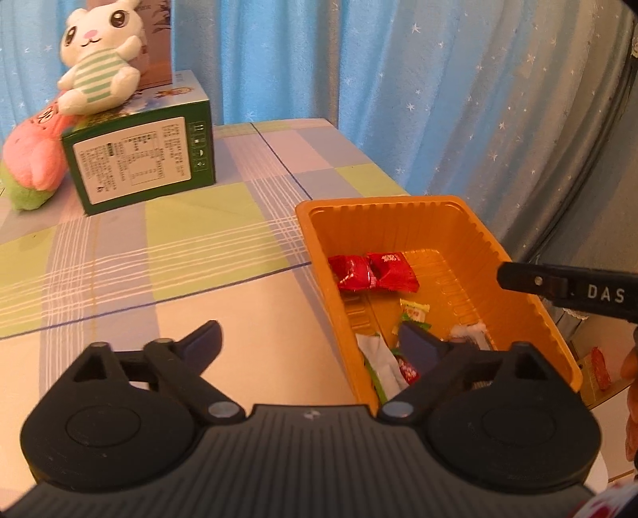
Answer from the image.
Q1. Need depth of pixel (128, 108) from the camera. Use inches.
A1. It's about 11.6 inches away.

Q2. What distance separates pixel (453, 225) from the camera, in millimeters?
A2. 337 millimeters, roughly.

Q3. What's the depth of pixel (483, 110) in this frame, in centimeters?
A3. 69.8 centimeters.

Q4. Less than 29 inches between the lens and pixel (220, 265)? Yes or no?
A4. yes

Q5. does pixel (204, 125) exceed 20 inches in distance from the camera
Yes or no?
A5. no

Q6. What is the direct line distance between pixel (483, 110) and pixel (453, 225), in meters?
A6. Roughly 0.621 meters.

